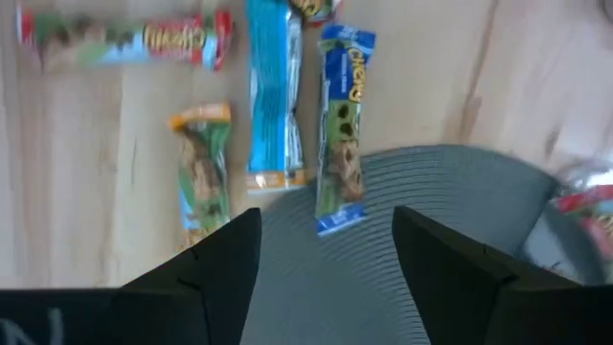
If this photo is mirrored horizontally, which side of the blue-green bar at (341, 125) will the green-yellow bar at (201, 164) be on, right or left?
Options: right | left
right

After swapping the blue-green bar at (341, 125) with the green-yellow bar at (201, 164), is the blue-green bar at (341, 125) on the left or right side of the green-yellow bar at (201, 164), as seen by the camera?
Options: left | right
left

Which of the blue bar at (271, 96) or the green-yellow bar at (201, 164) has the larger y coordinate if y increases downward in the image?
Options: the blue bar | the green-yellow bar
the green-yellow bar

